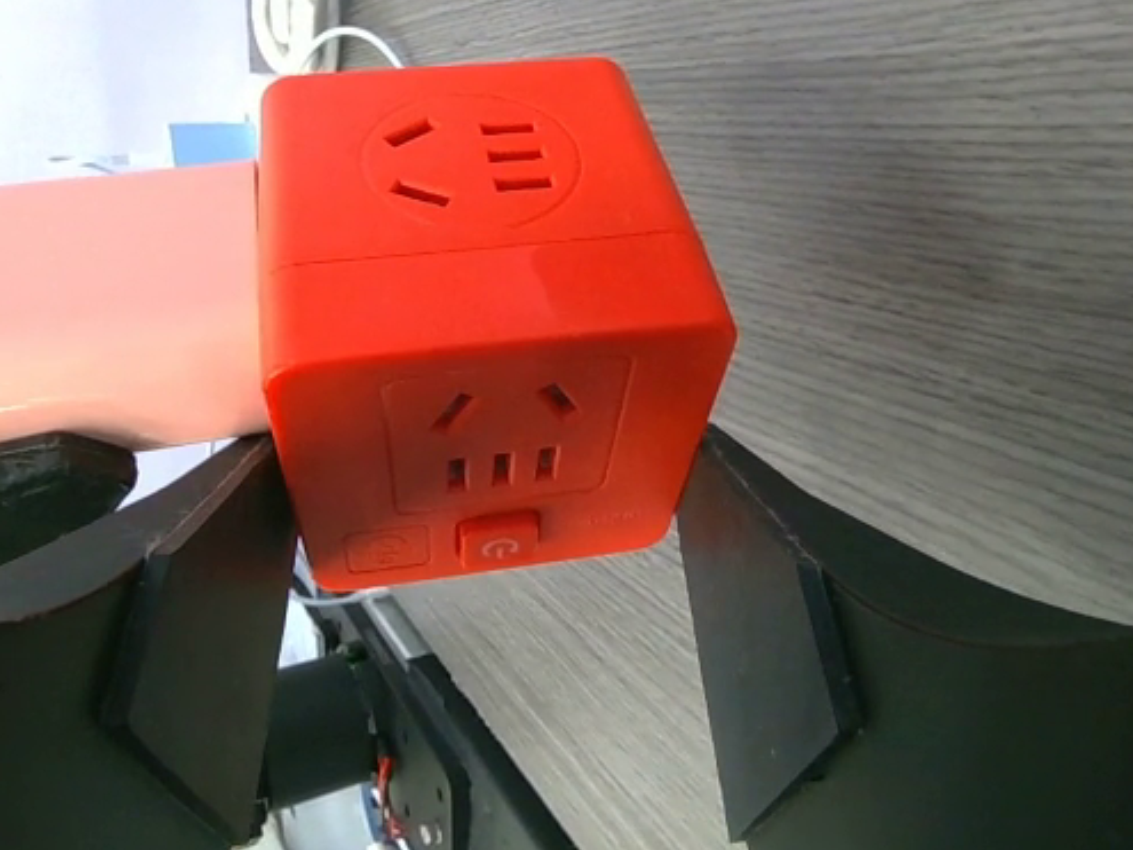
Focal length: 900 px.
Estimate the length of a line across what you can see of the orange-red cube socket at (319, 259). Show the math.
Physical size: about 7.8 cm
Edges: (295, 79), (364, 585)
Size in pixels = sqrt((364 - 295)^2 + (585 - 79)^2) = 511 px
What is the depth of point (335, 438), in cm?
11.2
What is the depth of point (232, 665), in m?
0.110
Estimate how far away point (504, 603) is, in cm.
31.3
